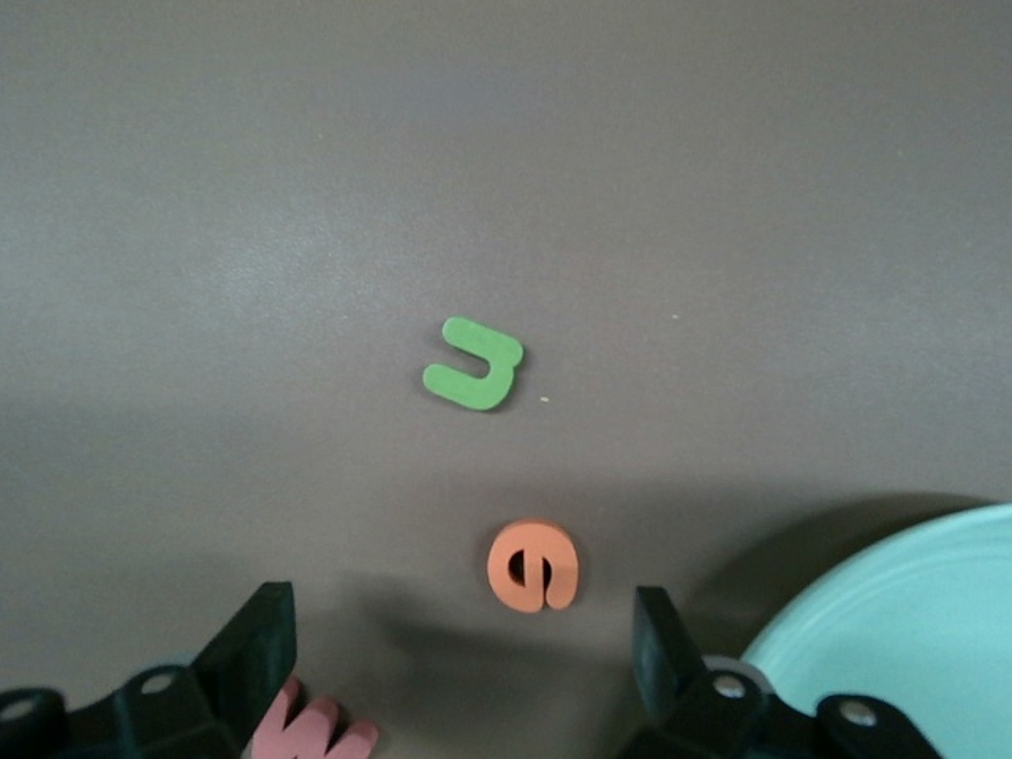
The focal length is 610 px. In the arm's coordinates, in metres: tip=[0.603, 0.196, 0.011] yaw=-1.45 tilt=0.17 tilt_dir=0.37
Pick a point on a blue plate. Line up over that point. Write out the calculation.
Blue plate: pixel (905, 625)
Spot straight below the gripper: (475, 586)
Offset right in the picture ≈ 0.121 m
Offset up in the picture ≈ -0.010 m
Picture right, in the arm's axes = (cos(yaw), sin(yaw)) = (cos(-1.45), sin(-1.45)) = (0.121, -0.993)
Picture up, in the arm's axes = (-sin(yaw), cos(yaw)) = (0.993, 0.121)
Move = offset right * picture right + offset up * picture up = 0.121 * (0.121, -0.993) + (-0.010) * (0.993, 0.121) = (0.005, -0.121) m
Goal = tip + move = (0.603, 0.196) + (0.005, -0.121) = (0.608, 0.075) m
Length of the move = sqrt(0.005^2 + (-0.121)^2) = 0.121 m
Lined up before the move (within 0.02 m)? 0.121 >= 0.02, so no
